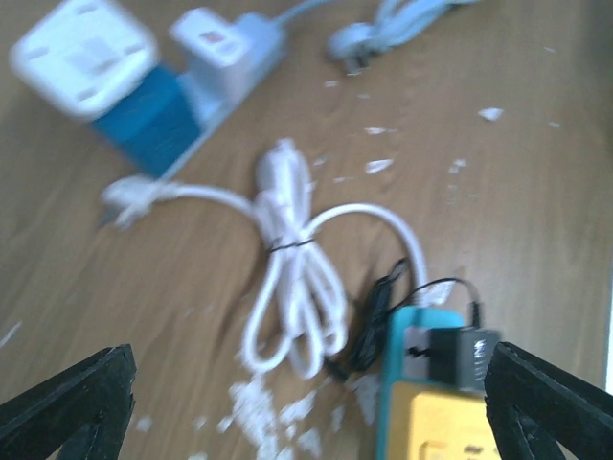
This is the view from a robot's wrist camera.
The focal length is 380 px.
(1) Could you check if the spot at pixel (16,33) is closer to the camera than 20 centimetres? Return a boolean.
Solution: False
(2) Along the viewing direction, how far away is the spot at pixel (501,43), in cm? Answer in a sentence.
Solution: Along the camera's viewing axis, the spot at pixel (501,43) is 36.6 centimetres out.
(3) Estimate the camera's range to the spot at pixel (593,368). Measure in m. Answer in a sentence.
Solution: The spot at pixel (593,368) is at a depth of 0.286 metres.
